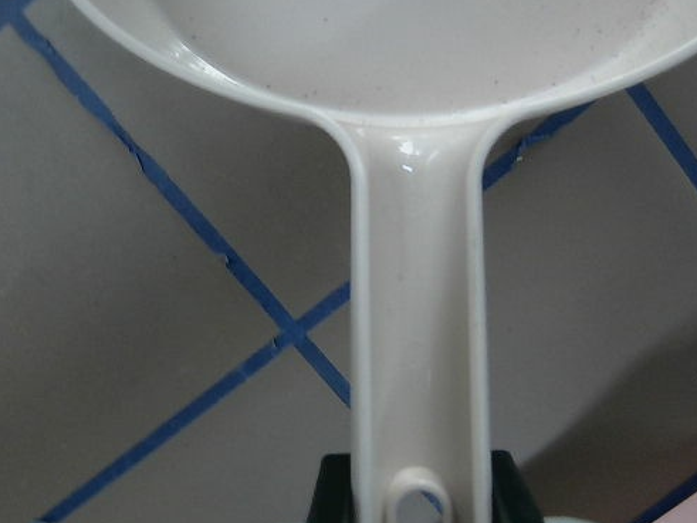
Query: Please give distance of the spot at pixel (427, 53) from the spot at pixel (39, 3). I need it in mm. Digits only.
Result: 241
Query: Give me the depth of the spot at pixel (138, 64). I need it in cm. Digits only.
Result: 35
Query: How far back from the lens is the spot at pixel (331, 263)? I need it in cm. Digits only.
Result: 37
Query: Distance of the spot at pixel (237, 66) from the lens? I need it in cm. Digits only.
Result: 22
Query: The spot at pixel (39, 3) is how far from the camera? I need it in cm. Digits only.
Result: 35
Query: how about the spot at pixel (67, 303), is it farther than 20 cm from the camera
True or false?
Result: True.
